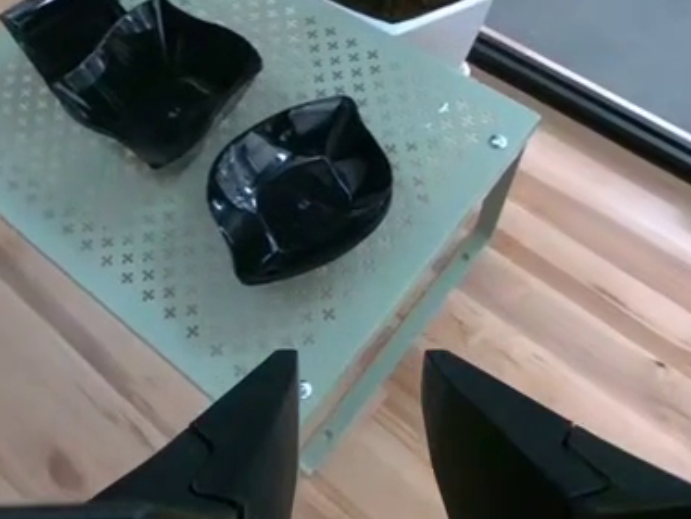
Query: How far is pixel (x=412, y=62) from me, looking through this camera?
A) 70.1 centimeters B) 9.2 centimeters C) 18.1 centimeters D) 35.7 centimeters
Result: D
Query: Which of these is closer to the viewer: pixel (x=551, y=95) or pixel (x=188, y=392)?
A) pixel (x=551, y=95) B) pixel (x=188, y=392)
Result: B
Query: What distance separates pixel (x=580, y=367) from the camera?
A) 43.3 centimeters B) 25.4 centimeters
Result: A
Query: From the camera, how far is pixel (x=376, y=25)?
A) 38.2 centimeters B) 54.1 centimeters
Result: A
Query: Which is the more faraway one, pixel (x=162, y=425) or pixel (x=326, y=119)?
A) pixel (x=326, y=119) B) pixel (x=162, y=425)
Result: B
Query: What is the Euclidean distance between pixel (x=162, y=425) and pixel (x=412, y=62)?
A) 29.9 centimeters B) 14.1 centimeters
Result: A
